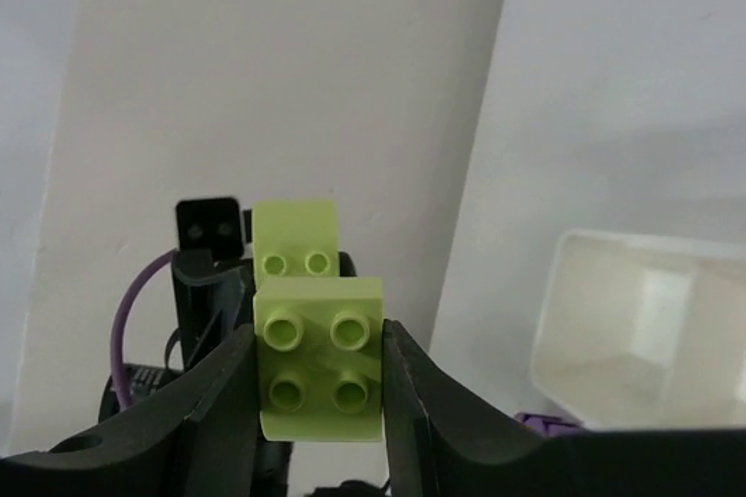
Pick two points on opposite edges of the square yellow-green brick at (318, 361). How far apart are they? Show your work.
Physical span ≈ 4.1 cm
Opposite edges: (318, 278), (318, 440)
Span in pixels = 440 − 278 = 162 px
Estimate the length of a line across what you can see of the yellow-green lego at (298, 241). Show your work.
Physical span ≈ 3.3 cm
Opposite edges: (253, 243), (337, 241)
Span in pixels = √((337 − 253)² + (243 − 241)²) = 84 px
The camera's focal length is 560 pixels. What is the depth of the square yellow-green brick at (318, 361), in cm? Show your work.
Depth = focal length × physical span ÷ span in pixels = 560 × 4.1 ÷ 162 = 14.2 cm
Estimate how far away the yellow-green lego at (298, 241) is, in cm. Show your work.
Depth = focal length × physical span ÷ span in pixels = 560 × 3.3 ÷ 84 = 22.0 cm
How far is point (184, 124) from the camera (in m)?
0.754
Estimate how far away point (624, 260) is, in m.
0.334
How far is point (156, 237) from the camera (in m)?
0.771
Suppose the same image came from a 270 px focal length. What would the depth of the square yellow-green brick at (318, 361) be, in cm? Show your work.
Depth = focal length × physical span ÷ span in pixels = 270 × 4.1 ÷ 162 = 6.8 cm
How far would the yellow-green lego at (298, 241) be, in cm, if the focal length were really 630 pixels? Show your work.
Depth = focal length × physical span ÷ span in pixels = 630 × 3.3 ÷ 84 = 24.8 cm
